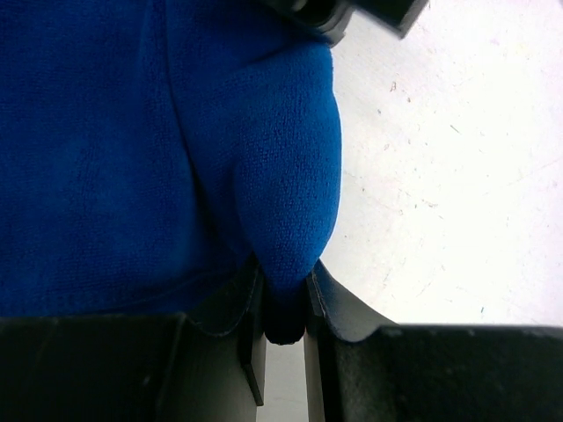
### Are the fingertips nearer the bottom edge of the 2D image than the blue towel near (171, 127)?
Yes.

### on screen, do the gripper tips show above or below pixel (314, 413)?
Above.

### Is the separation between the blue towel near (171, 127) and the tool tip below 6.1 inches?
Yes.

